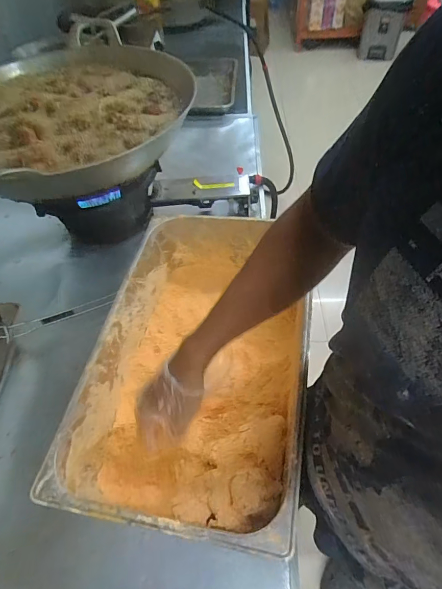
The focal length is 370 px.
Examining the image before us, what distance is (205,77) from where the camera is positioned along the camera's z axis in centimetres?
130.6

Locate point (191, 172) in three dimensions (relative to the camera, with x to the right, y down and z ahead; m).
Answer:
(-0.087, -0.353, 1.074)

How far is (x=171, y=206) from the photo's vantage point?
37.75 inches

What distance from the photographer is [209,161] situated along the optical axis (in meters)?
1.109

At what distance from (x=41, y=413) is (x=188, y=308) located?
342mm

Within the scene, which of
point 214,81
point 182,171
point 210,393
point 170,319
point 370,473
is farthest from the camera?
point 214,81

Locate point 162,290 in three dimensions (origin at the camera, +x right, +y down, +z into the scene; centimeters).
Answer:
(-12.3, -0.9, 78.3)

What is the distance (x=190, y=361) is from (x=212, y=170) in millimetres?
770

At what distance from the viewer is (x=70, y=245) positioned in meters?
0.919

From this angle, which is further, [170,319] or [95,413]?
[170,319]

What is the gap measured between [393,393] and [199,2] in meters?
1.791

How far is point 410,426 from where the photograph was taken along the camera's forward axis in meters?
0.238

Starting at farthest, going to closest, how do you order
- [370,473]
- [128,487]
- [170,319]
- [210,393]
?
[170,319]
[210,393]
[128,487]
[370,473]

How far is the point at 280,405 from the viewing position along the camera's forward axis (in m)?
0.578

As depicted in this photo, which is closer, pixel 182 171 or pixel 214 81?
pixel 182 171

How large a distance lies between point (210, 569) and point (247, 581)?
0.176 ft

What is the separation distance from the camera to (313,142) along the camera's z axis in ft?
8.628

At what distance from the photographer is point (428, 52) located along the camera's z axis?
0.272 metres

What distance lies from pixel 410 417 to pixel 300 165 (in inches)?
104.23

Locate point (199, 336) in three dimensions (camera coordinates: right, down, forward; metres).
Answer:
(-0.028, 0.054, 0.483)

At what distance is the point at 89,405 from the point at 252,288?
0.992 feet

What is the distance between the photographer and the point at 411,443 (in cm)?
24.4

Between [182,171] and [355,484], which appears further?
[182,171]
